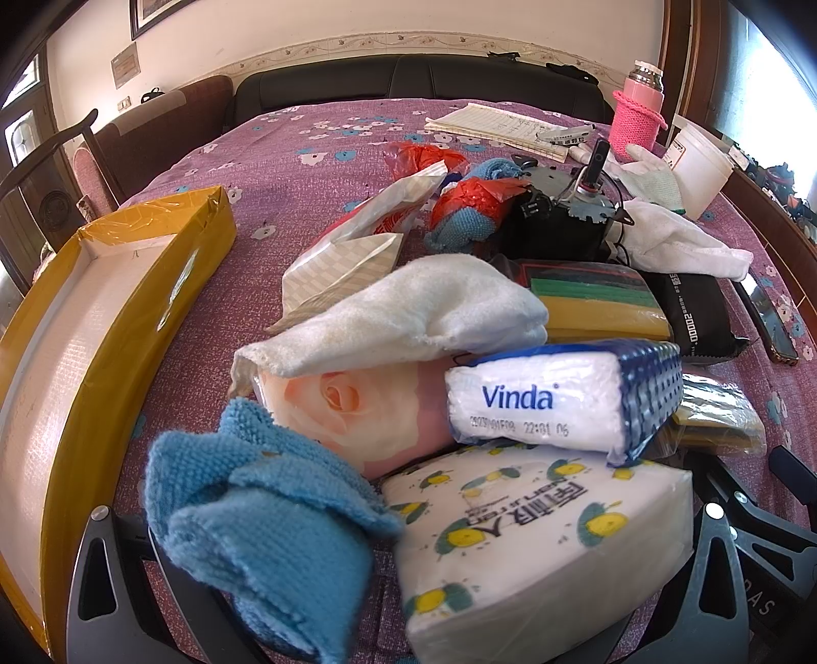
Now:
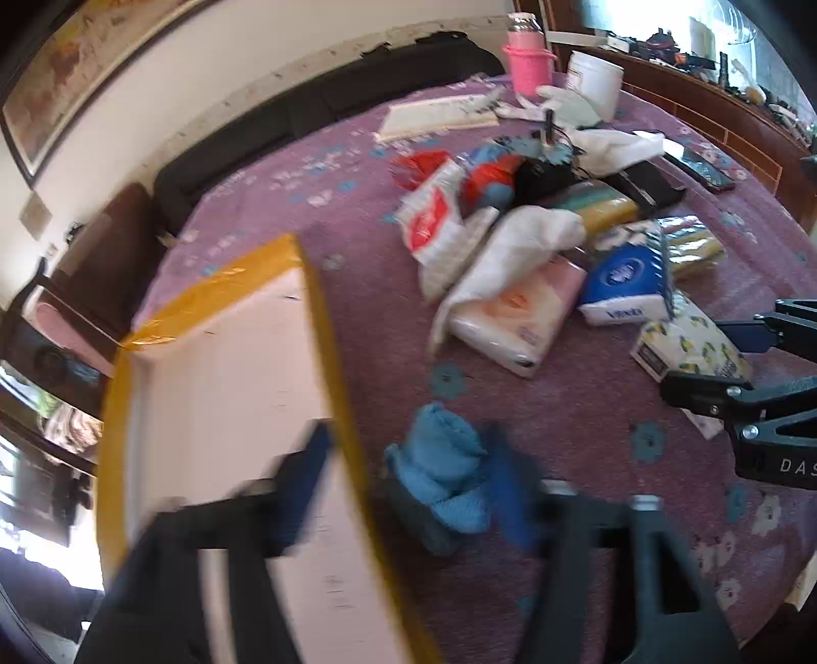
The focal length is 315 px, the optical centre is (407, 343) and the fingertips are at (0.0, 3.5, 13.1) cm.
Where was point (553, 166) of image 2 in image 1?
[568, 217]
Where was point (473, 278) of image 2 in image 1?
[291, 331]
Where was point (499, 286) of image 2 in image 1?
[299, 365]
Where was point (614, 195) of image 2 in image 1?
[645, 302]
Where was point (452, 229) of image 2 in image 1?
[324, 244]
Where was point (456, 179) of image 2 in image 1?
[426, 182]
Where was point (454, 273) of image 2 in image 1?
[303, 308]
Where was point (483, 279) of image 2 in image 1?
[292, 342]
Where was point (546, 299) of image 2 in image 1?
[392, 419]
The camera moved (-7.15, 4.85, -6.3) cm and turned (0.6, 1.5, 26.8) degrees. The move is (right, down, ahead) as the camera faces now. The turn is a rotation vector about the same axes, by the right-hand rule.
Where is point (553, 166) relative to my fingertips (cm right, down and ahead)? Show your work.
Match in image 1: (568, 217)
Lens distortion: too large to triangulate
Depth by eye ~ 19.1 cm
Right of the camera ~ 11.0 cm
Down from the camera ~ -13.3 cm
Offset = (right, down, depth) - fingertips = (11.0, -13.3, 19.1) - (0.0, 3.5, 13.1) = (11.0, -16.8, 6.0) cm
Between the fingers? no
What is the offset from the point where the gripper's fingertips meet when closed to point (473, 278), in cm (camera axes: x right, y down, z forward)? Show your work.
Match in image 1: (291, 331)
Lens distortion: small
Corrected for the turn = (291, 331) rotated by (-0.6, -1.5, -26.8) degrees = (290, 390)
Parallax in x = 290 - 473 = -183 px
Pixels from centre = 290 - 407 = -117 px
Depth = (focal length * move right - pixels from centre * move ahead) / parallax = (315 * (-7.15) - (-117) * (-6.3)) / (-183) = (-2252.25 - 737.1) / (-183) = -2989.35 / (-183) = 16.3 cm
Right of the camera = (x - centre x) * depth / focal length = (473 - 407) * 16.3 / 315 = 3.4 cm
Down from the camera = (y - centre y) * depth / focal length = (278 - 343) * 16.3 / 315 = -3.4 cm
Offset = (right, down, depth) - fingertips = (3.4, -3.4, 16.3) - (0.0, 3.5, 13.1) = (3.4, -6.9, 3.2) cm
Between the fingers? no
